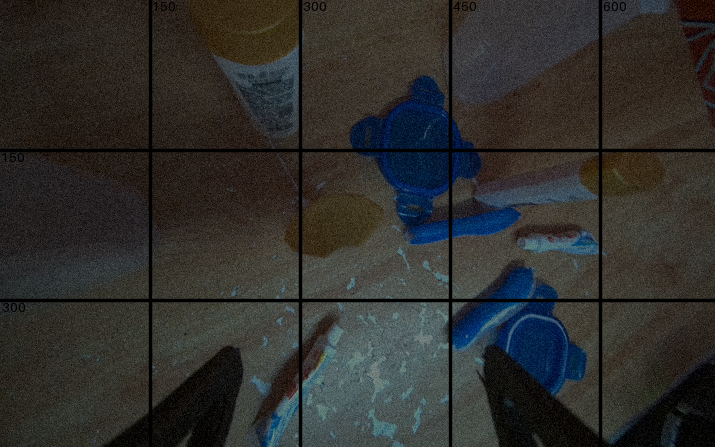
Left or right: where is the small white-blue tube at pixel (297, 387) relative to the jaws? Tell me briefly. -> Easy: left.
